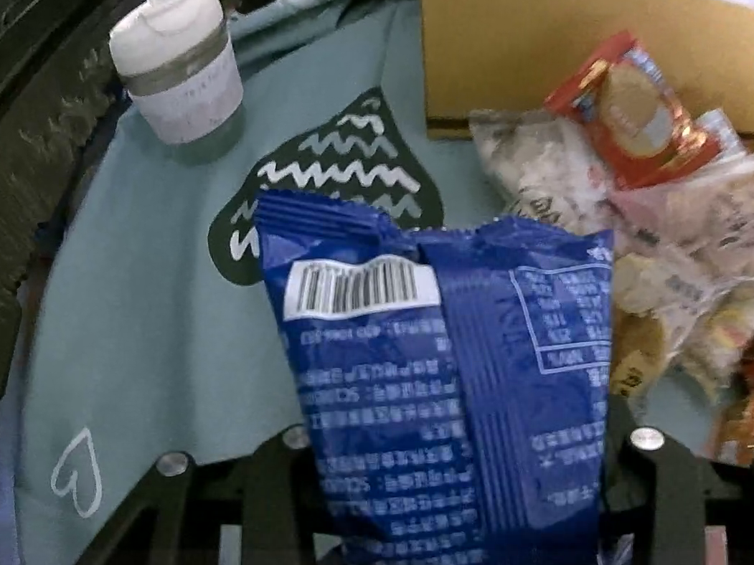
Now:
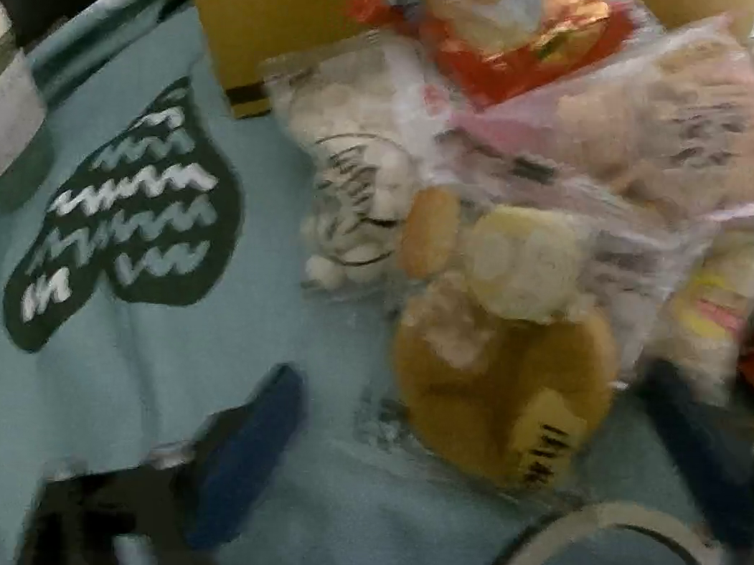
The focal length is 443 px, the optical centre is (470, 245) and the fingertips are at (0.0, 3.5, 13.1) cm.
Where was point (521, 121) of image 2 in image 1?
[644, 204]
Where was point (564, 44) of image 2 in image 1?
[676, 157]
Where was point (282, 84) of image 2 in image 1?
[485, 132]
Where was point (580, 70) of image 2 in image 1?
[681, 177]
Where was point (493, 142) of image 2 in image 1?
[627, 213]
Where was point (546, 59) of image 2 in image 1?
[664, 165]
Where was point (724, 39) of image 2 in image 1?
out of view
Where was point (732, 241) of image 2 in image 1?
[750, 293]
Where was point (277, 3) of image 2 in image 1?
[485, 70]
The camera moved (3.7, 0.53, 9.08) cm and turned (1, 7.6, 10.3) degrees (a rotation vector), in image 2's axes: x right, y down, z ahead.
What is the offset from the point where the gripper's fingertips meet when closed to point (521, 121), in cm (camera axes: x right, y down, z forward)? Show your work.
Same point in image 1: (644, 204)
Lens distortion: small
With the camera's turn undone = (644, 204) rotated by (-1, -7.6, -10.3) degrees = (570, 189)
Parallax in y = 189 - 121 = 68 px
Pixels from centre = 189 - 245 = -56 px
Depth = (focal length * move down - pixels from centre * move ahead) / parallax = (443 * 0.53 - (-56) * 9.08) / 68 = (234.79 - (-508.48)) / 68 = 743.27 / 68 = 10.9 cm
Right of the camera ~ 1.3 cm
Down from the camera ~ -3.2 cm
From the fingertips = (right, down, depth) - fingertips = (1.3, -3.2, 10.9) - (0.0, 3.5, 13.1) = (1.3, -6.7, -2.2) cm
Would the fingertips close on that exact spot? no
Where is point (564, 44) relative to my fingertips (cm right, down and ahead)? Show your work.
Same point in image 1: (676, 157)
Lens distortion: significant, but it mostly cancels in the depth
With the camera's turn undone = (676, 157) rotated by (-1, -7.6, -10.3) degrees = (591, 141)
Parallax in y = 141 - 44 = 97 px
Pixels from centre = 141 - 245 = -104 px
Depth = (focal length * move down - pixels from centre * move ahead) / parallax = (443 * 0.53 - (-104) * 9.08) / 97 = (234.79 - (-944.32)) / 97 = 1179.11 / 97 = 12.2 cm
Right of the camera ~ 2.8 cm
Down from the camera ~ -6.1 cm
From the fingertips = (right, down, depth) - fingertips = (2.8, -6.1, 12.2) - (0.0, 3.5, 13.1) = (2.8, -9.6, -0.9) cm
Would the fingertips close on that exact spot? no
